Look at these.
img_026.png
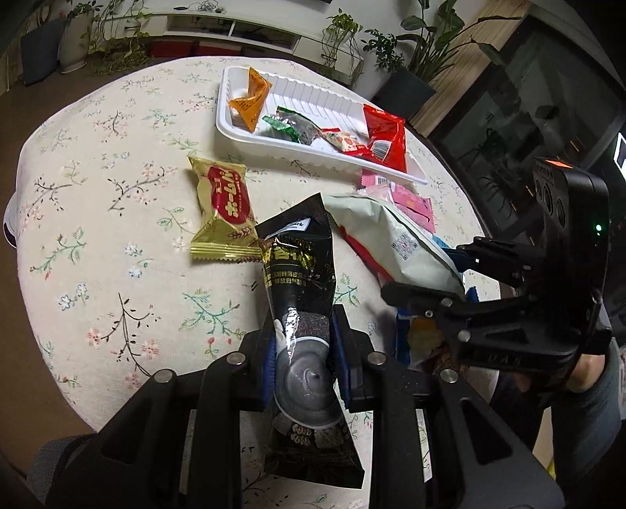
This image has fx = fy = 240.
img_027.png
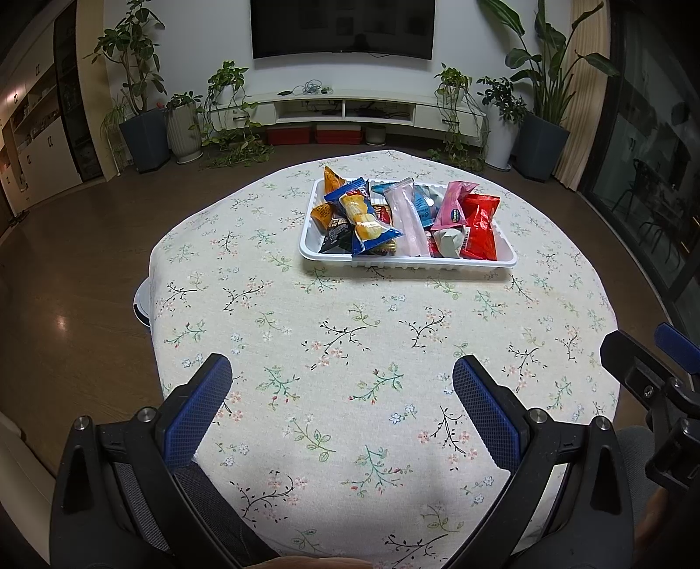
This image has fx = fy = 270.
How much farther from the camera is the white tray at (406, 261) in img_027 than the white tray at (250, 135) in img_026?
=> 11.0 centimeters
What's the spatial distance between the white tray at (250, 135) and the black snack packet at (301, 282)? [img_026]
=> ~13.6 centimeters
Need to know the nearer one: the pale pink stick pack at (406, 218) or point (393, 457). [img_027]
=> point (393, 457)
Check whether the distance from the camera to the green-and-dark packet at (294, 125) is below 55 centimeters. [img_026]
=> yes
